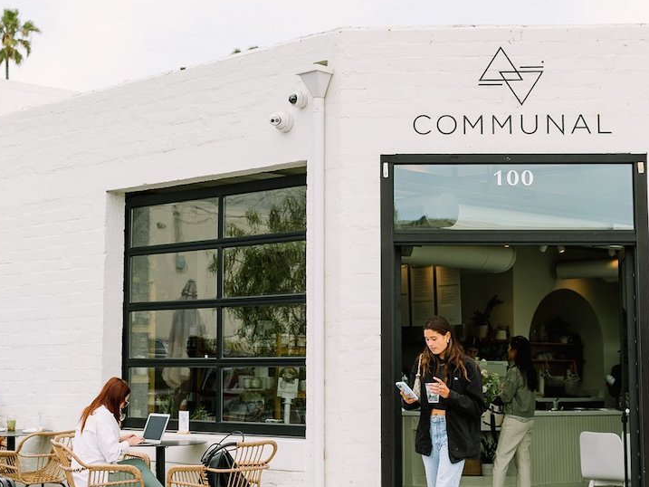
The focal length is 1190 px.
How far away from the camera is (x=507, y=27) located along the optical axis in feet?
28.7

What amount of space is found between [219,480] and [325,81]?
3.00 m

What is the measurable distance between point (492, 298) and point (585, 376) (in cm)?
172

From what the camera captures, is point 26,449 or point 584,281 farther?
point 584,281

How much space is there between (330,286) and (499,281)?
22.7ft

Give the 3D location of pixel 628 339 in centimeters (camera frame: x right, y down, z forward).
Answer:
(216, 69, 860)

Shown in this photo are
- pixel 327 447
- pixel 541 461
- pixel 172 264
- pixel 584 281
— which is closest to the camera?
pixel 327 447

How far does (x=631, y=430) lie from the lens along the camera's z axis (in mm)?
8558

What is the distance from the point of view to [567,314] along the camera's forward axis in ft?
52.2

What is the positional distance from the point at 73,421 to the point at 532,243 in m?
4.36

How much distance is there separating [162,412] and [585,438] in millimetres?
3540

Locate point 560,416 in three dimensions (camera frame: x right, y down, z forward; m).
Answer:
(2.48, 1.82, 12.65)

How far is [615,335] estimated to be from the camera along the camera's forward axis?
52.0 feet

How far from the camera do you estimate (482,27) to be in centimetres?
875

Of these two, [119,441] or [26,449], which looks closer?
[119,441]

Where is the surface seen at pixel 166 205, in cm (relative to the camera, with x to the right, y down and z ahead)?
(-138, -33, 1024)

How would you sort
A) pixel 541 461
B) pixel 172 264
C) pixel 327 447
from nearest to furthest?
pixel 327 447
pixel 172 264
pixel 541 461

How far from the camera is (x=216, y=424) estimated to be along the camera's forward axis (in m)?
9.66

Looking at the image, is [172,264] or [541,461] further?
[541,461]

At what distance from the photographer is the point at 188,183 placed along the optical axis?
996 cm

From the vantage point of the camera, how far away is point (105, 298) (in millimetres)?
10246

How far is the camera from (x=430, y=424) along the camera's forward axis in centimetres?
807

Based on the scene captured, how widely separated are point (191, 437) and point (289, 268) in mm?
1600
